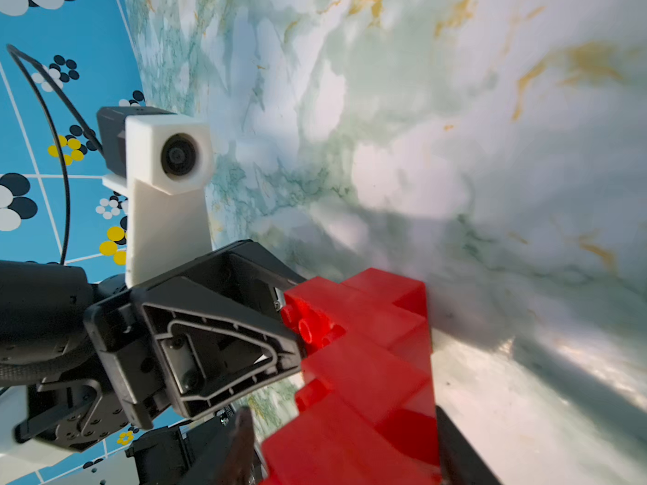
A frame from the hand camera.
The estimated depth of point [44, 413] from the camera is 22.3 centimeters.
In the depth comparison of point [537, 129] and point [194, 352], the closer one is point [537, 129].
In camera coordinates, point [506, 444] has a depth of 10.4 centimeters.
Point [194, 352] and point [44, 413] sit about 16.5 centimeters from each other.
